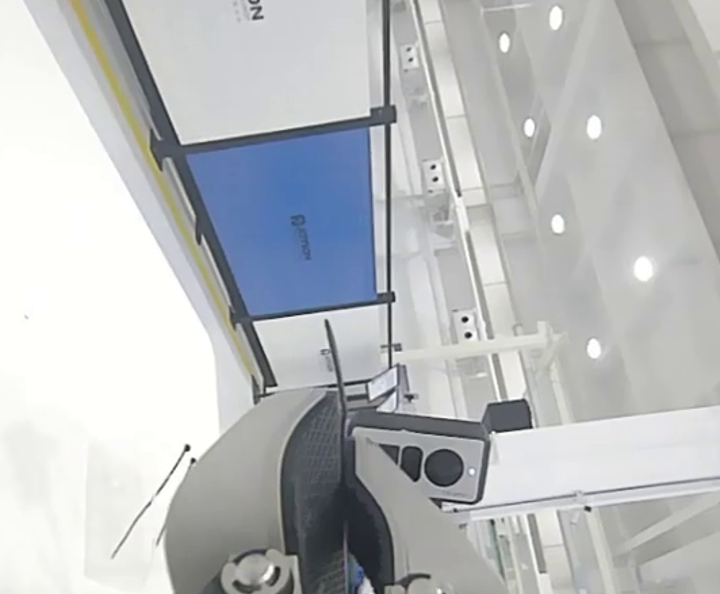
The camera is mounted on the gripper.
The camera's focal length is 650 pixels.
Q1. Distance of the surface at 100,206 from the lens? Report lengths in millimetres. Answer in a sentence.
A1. The surface at 100,206 appears at a camera distance of 497 millimetres.

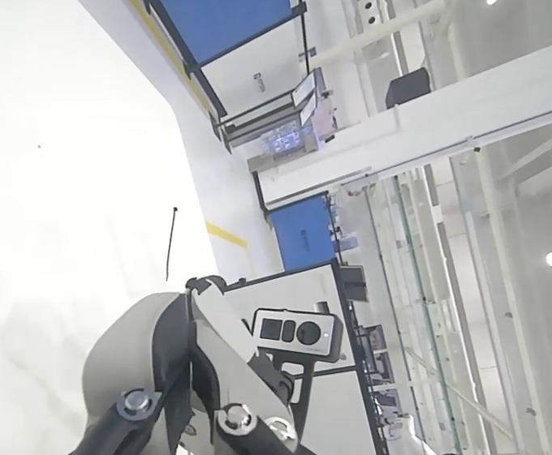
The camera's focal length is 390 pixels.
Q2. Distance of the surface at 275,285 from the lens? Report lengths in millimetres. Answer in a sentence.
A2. The surface at 275,285 appears at a camera distance of 1143 millimetres.

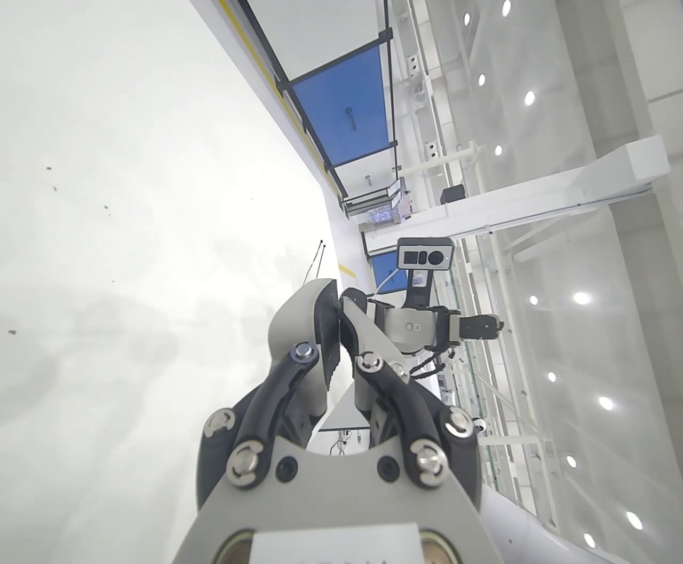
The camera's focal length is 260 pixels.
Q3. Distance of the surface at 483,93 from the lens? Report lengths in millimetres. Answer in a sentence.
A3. The surface at 483,93 appears at a camera distance of 3719 millimetres.

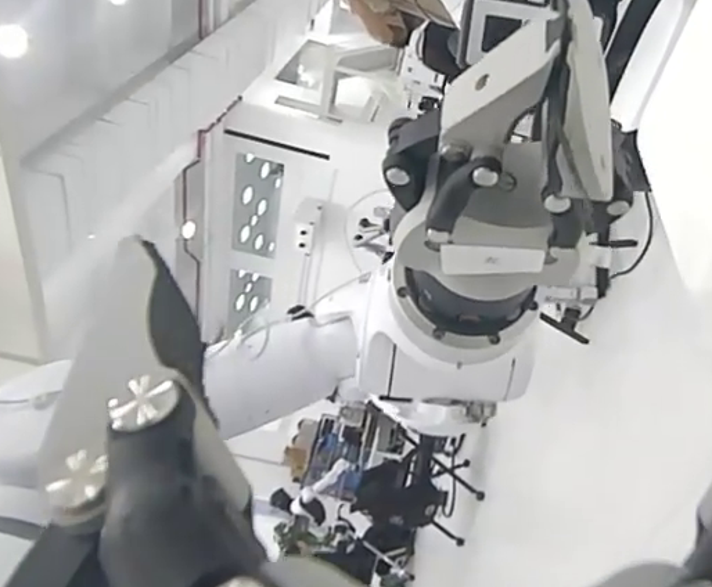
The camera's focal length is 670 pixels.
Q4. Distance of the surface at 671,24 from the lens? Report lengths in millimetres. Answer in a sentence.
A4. The surface at 671,24 appears at a camera distance of 1372 millimetres.

